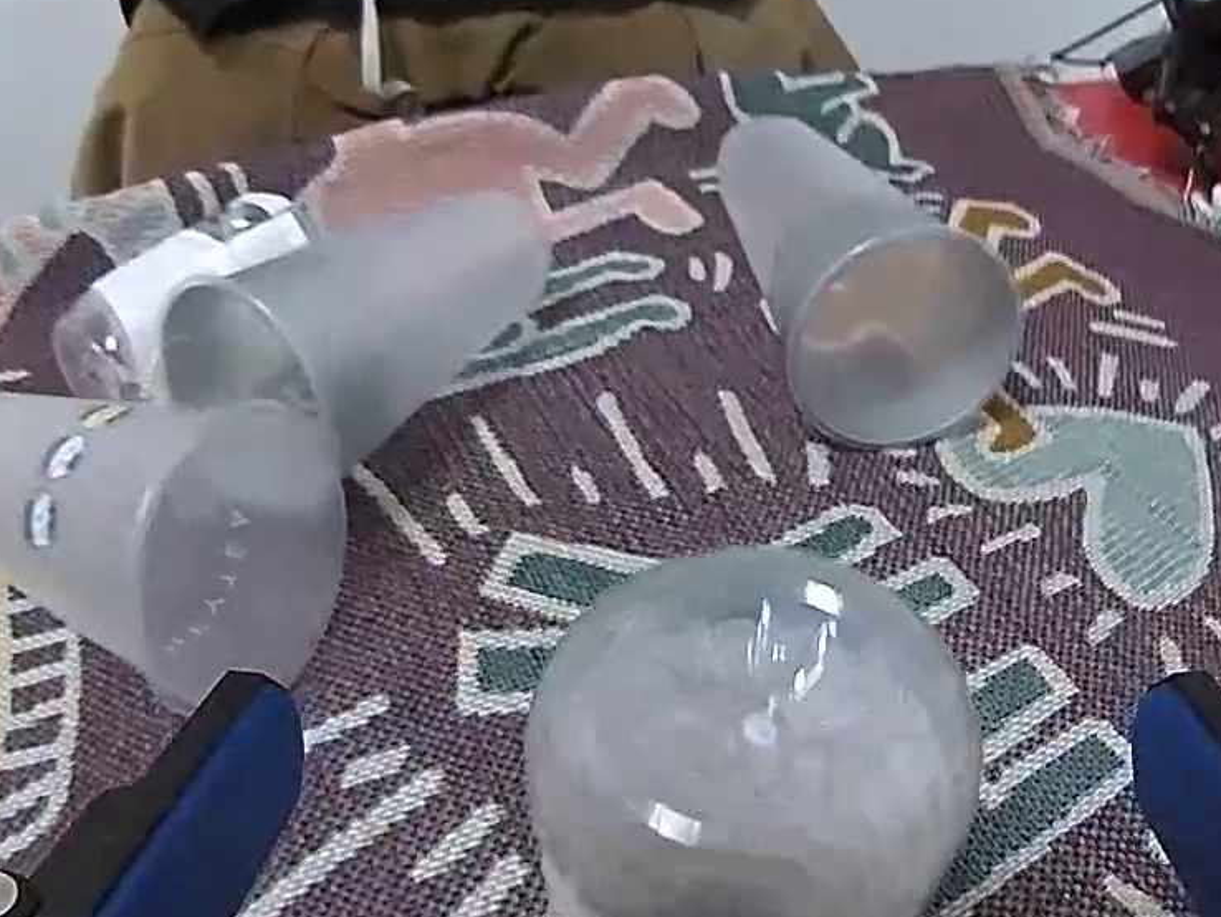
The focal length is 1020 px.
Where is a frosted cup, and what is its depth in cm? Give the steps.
Pixel: (899, 313)
Endpoints: (788, 368), (905, 198)
Apparent size = sqrt((905 - 788)**2 + (368 - 198)**2) = 206 px
True size ~ 7.2 cm
Distance = focal length * true size / apparent size = 1020 * 7.2 / 206 = 35.7 cm
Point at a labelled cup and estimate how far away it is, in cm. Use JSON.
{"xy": [366, 320], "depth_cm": 31.7}
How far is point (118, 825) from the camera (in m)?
0.075
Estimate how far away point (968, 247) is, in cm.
33.3
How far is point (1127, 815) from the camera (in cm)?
24.5
